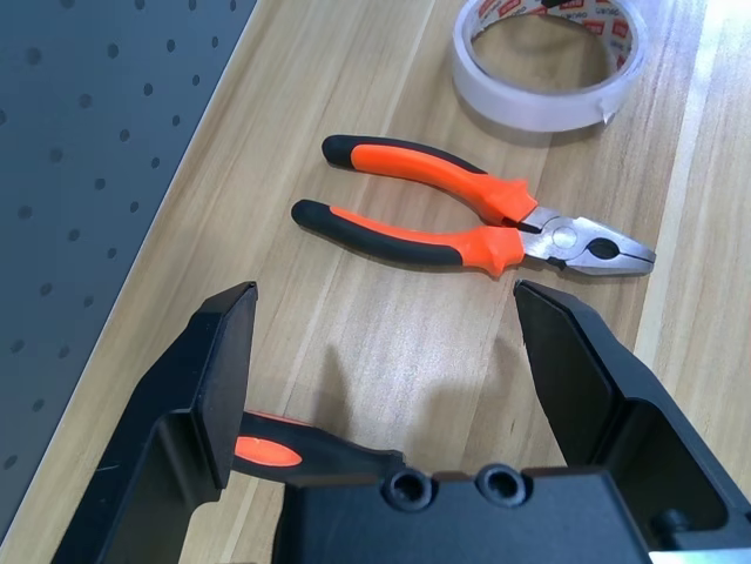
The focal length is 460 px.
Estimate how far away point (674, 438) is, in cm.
7.6
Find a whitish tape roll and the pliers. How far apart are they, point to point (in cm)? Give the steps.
Whitish tape roll: at (505, 102), depth ≈ 21.7 cm
Pliers: at (582, 246), depth ≈ 20.5 cm
Difference in the image plane ≈ 7.5 cm
Depth difference = 21.7 - 20.5 = 1.2 cm
Total distance = sqrt(difference in the image plane^2 + depth difference^2) = sqrt(7.5^2 + 1.2^2) = 7.6 cm
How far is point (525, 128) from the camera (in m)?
0.225
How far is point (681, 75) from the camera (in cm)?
22.8
